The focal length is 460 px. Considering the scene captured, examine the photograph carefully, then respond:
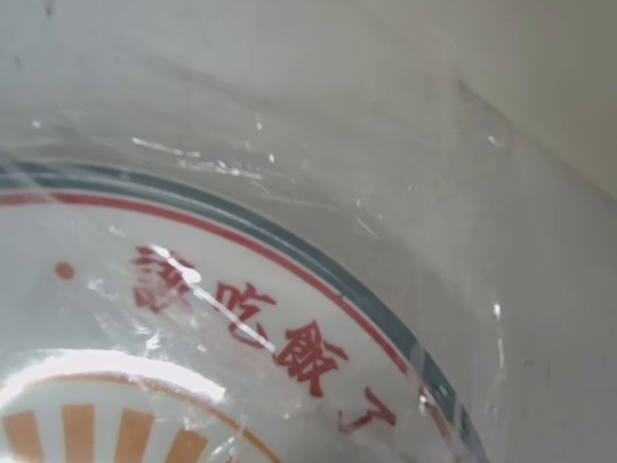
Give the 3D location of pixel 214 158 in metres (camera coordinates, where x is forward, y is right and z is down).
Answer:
(0.103, -0.020, -0.014)

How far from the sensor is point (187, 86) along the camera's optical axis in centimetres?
10.4

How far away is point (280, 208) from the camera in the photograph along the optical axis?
0.341ft

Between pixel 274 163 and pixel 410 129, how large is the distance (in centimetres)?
3.2

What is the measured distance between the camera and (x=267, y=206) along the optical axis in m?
0.103

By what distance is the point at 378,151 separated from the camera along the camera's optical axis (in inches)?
4.25

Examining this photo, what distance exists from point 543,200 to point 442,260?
3.0cm

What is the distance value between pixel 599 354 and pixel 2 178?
0.482 ft

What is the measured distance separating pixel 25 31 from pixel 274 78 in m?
0.053

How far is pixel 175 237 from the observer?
9.7cm

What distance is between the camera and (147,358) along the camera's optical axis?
97mm

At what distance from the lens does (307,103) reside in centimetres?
10.7

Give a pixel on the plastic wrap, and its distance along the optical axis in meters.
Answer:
(283, 151), 0.105 meters

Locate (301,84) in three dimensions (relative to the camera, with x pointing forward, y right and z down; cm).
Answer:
(10.7, -0.2, -3.0)

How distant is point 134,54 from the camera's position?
0.340ft
